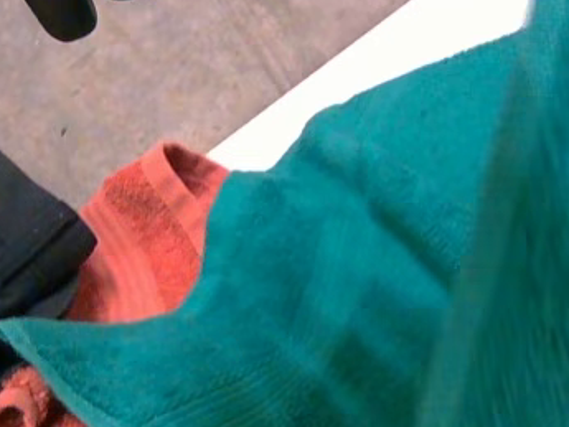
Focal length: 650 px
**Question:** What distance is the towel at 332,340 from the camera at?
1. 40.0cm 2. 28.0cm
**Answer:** 2.

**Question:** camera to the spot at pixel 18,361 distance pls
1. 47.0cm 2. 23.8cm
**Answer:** 2.

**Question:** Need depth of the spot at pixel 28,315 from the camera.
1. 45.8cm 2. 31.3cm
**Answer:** 2.

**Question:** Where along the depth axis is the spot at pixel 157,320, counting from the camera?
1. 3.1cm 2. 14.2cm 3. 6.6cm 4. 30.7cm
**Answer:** 4.

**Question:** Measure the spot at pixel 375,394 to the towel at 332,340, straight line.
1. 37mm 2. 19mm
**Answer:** 1.

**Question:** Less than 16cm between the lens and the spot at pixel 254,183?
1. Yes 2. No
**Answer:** 2.

